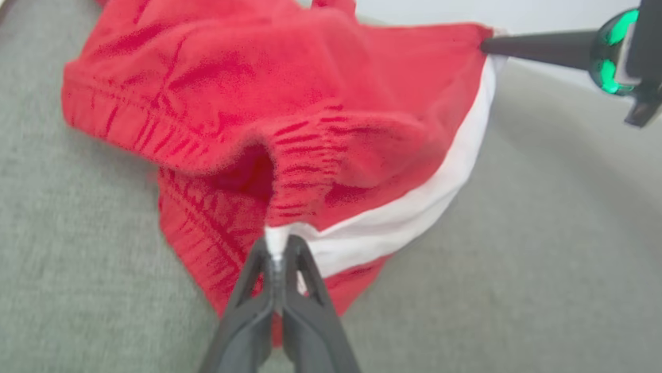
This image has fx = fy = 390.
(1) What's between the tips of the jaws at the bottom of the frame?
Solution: white edge of the red garment
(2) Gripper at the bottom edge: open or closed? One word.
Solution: Closed
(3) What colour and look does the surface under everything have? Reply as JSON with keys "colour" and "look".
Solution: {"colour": "grey", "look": "fabric-like"}
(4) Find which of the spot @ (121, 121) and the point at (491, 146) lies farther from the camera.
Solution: It's the point at (491, 146).
